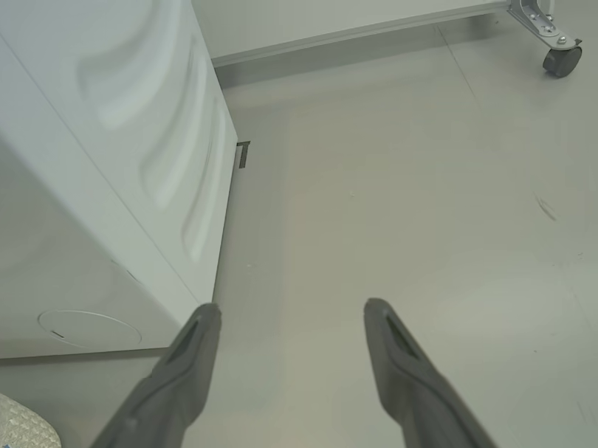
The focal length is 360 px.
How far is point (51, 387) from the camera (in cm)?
48.6
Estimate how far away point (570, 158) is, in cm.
55.1
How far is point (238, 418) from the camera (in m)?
0.411
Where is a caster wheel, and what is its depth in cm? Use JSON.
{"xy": [561, 60], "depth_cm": 63.9}
